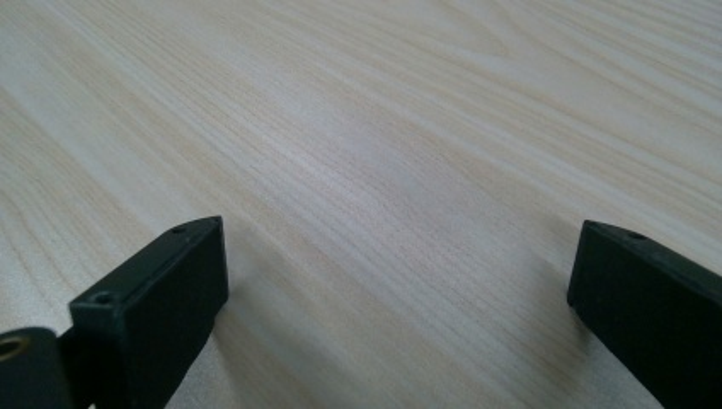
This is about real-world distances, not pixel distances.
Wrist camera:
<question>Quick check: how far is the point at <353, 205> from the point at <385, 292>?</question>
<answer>28 mm</answer>
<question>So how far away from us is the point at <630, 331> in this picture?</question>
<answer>70 mm</answer>
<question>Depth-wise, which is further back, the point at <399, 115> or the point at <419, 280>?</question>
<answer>the point at <399, 115></answer>
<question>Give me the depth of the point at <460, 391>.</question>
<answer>90 mm</answer>
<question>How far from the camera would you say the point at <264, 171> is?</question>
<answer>118 mm</answer>
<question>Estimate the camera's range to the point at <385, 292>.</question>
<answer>101 mm</answer>
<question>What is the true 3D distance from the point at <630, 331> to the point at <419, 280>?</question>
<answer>48 mm</answer>
